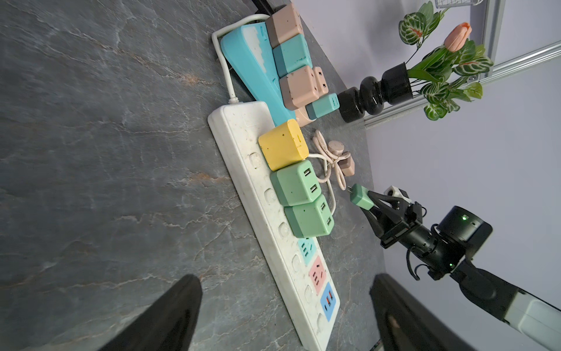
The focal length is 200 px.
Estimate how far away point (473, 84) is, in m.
0.42
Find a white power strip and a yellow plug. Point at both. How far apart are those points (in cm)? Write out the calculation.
White power strip: pixel (238, 122), depth ≈ 21.0 cm
Yellow plug: pixel (283, 144), depth ≈ 20.8 cm
Difference across the image ≈ 5.3 cm
Depth difference = 21.0 - 20.8 = 0.2 cm
Total distance = sqrt(difference across the image^2 + depth difference^2) = sqrt(5.3^2 + 0.2^2) = 5.3 cm
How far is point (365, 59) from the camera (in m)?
0.63
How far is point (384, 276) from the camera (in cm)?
8.7
